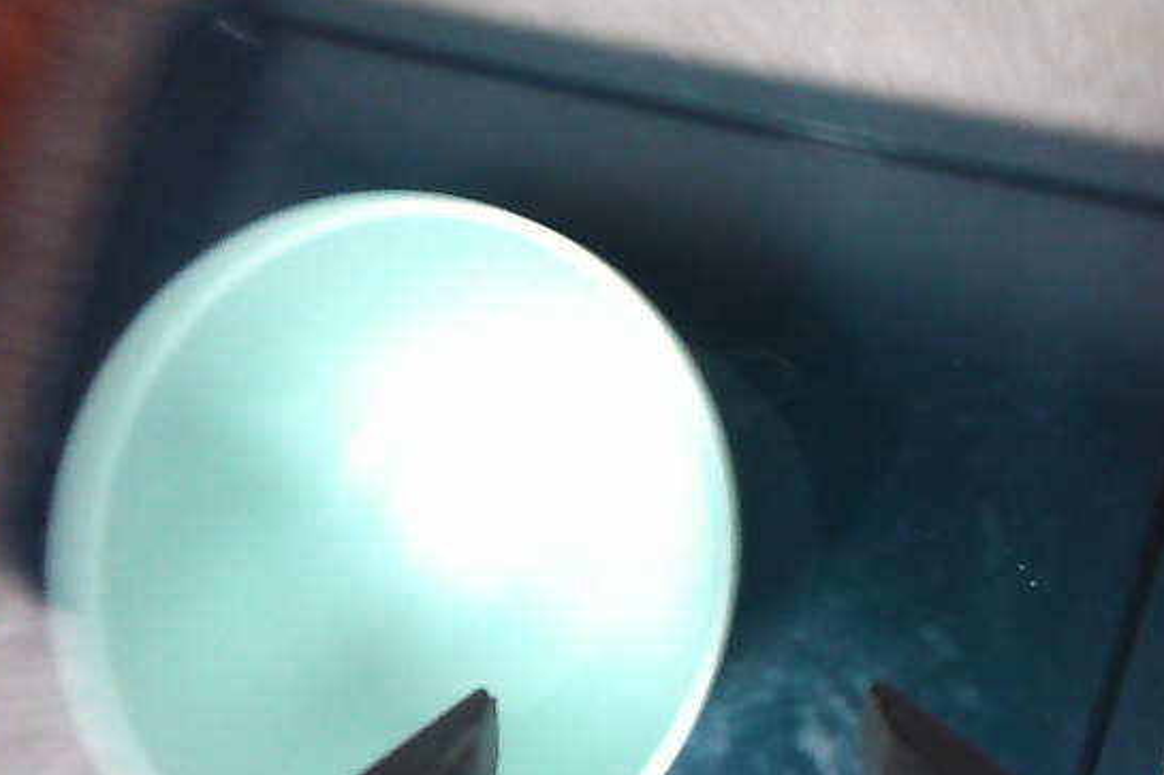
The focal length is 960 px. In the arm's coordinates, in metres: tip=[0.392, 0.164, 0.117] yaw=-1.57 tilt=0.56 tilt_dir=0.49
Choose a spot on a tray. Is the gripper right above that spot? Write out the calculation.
Tray: pixel (992, 346)
Spot straight below the gripper: (784, 676)
Gap right in the picture ~ 0.042 m
Gap up in the picture ~ 0.067 m
Picture right, in the arm's axes = (cos(yaw), sin(yaw)) = (cos(-1.57), sin(-1.57)) = (0.001, -1.000)
Picture up, in the arm's axes = (-sin(yaw), cos(yaw)) = (1.000, 0.001)
Move = gap right * picture right + gap up * picture up = 0.042 * (0.001, -1.000) + 0.067 * (1.000, 0.001) = (0.067, -0.042) m
New position = tip + move = (0.392, 0.164) + (0.067, -0.042) = (0.459, 0.122) m
Distance to move = sqrt(0.067**2 + (-0.042)**2) = 0.079 m
Lined up (within 0.02 m)? 0.079 >= 0.02, so no
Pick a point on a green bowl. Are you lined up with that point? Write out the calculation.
Green bowl: pixel (394, 464)
Spot straight below the gripper: (784, 676)
Gap right in the picture ~ -0.087 m
Gap up in the picture ~ 0.045 m
Picture right, in the arm's axes = (cos(yaw), sin(yaw)) = (cos(-1.57), sin(-1.57)) = (0.001, -1.000)
Picture up, in the arm's axes = (-sin(yaw), cos(yaw)) = (1.000, 0.001)
Move = gap right * picture right + gap up * picture up = -0.087 * (0.001, -1.000) + 0.045 * (1.000, 0.001) = (0.045, 0.087) m
New position = tip + move = (0.392, 0.164) + (0.045, 0.087) = (0.437, 0.251) m
Distance to move = sqrt(0.045**2 + 0.087**2) = 0.098 m
Lined up (within 0.02 m)? 0.098 >= 0.02, so no
